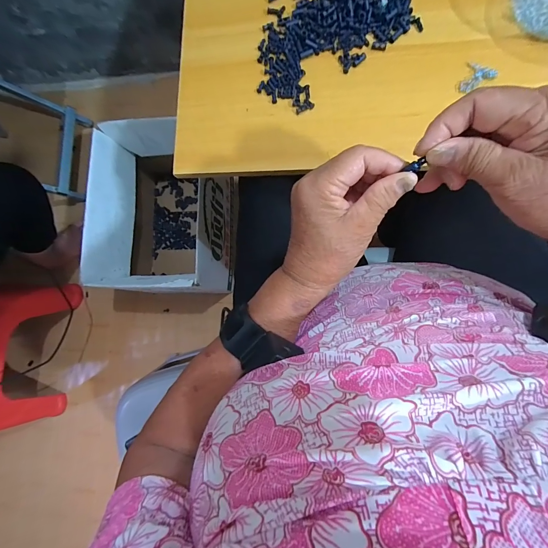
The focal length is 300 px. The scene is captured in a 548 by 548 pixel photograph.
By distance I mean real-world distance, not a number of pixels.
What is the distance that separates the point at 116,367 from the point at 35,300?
29.7cm

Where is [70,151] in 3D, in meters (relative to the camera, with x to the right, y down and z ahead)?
(-0.677, -0.409, 1.003)

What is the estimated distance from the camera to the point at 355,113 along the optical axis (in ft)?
1.291

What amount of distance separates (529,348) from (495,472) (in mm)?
98

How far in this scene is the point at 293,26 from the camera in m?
0.411

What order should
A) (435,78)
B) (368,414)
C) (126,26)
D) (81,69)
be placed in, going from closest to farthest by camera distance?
(368,414), (435,78), (126,26), (81,69)

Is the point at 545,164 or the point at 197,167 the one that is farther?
the point at 197,167

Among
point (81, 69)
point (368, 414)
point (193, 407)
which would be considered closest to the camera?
point (368, 414)

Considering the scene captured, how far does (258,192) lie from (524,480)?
1.243 ft

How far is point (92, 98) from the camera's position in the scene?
1.129 m

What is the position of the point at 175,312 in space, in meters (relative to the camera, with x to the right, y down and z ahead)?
(-0.308, 0.120, 0.943)

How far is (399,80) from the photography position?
39.2 centimetres

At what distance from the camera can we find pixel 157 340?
949mm

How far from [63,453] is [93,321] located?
1.377 ft

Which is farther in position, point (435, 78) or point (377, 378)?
point (435, 78)

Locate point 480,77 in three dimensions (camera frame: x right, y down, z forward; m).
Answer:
(0.253, -0.241, 0.369)

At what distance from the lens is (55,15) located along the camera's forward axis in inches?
33.65

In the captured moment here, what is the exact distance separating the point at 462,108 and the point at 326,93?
252 mm

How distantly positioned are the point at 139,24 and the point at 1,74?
61.3 centimetres

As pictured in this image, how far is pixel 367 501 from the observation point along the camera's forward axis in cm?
13.2

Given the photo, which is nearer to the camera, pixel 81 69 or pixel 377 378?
pixel 377 378

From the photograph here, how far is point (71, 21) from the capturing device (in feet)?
2.884

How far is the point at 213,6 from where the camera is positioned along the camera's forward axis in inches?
17.16
